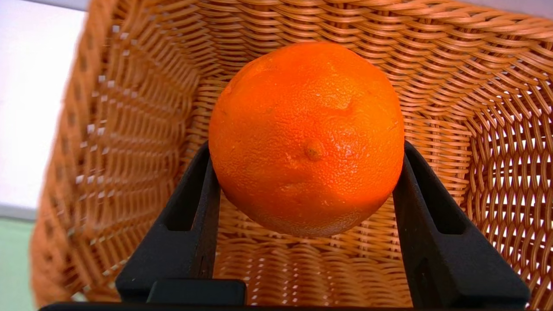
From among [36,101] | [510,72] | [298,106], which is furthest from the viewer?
[36,101]

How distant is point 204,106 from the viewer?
8.44 inches

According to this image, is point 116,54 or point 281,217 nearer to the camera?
point 281,217

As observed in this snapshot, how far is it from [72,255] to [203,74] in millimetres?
142

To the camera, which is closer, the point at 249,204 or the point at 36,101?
the point at 249,204

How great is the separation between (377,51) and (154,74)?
0.457 ft

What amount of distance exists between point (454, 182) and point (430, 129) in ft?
0.15

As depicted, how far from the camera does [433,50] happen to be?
16.8cm

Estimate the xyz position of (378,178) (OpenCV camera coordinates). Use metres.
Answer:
(0.031, 0.007, 0.087)

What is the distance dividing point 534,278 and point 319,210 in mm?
176

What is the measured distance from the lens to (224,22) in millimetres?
170

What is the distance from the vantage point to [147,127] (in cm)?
17.6

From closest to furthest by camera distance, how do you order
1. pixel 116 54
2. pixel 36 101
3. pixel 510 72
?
pixel 116 54 → pixel 510 72 → pixel 36 101

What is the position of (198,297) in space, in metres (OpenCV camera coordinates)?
(-0.018, 0.031, 0.061)

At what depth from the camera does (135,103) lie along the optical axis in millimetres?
163

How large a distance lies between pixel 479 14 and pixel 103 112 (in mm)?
206

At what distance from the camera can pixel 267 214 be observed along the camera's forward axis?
0.09 meters

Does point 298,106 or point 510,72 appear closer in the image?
point 298,106

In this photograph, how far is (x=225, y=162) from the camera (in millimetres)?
92

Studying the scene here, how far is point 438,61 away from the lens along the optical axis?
17.5cm

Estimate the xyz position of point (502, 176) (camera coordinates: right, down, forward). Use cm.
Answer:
(16.0, 1.4, 19.8)

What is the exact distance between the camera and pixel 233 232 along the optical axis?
20.8 cm

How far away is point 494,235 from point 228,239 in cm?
18.9
